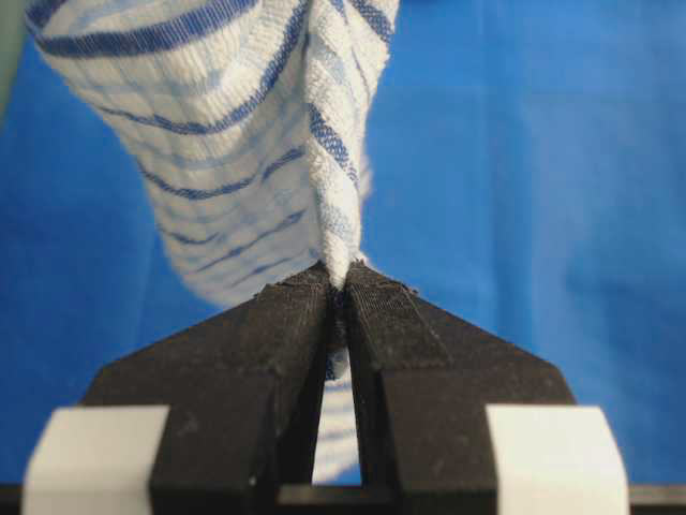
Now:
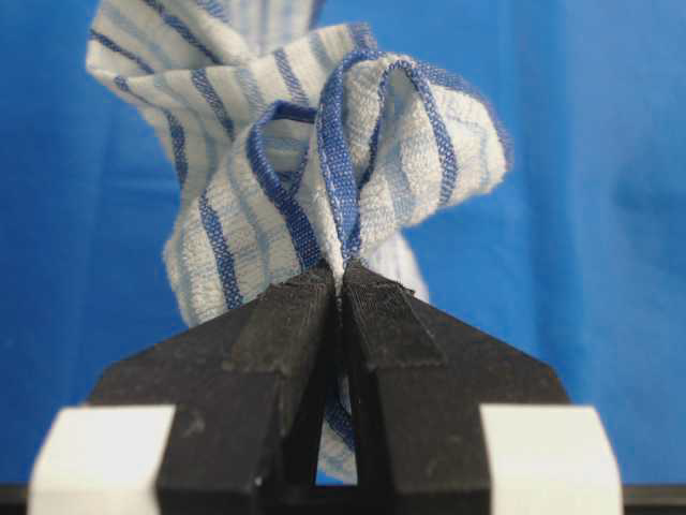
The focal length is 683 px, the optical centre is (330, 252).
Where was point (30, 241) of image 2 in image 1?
[90, 310]
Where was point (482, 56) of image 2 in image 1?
[458, 175]
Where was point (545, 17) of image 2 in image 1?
[509, 146]
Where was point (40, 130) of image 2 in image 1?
[101, 220]
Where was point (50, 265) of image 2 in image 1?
[106, 330]
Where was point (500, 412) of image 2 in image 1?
on the gripper
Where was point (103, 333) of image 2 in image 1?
hidden
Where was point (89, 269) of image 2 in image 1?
[137, 335]
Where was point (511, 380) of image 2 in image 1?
on the gripper
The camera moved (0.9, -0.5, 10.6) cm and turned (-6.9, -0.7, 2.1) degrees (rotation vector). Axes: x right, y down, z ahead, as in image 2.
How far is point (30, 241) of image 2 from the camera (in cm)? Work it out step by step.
Match in image 1: (90, 310)
Lens distortion: small
With the camera's turn undone = (90, 310) rotated by (6.9, 0.7, -2.1) degrees = (101, 236)
Disparity in x = 101 - 30 = 71 px
Pixels from centre = 101 - 330 = -229 px
Depth = (focal length * move right - pixels from centre * move ahead) / disparity = (683 * 0.9 - (-229) * 10.6) / 71 = (614.7 - (-2427.4)) / 71 = 3042.1 / 71 = 42.8 cm
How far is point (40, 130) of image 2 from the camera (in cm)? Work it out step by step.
Match in image 1: (101, 220)
Lens distortion: small
With the camera's turn undone = (101, 220) rotated by (6.9, 0.7, -2.1) degrees = (105, 145)
Disparity in x = 105 - 40 = 65 px
Pixels from centre = 105 - 330 = -225 px
Depth = (focal length * move right - pixels from centre * move ahead) / disparity = (683 * 0.9 - (-225) * 10.6) / 65 = (614.7 - (-2385)) / 65 = 2999.7 / 65 = 46.1 cm
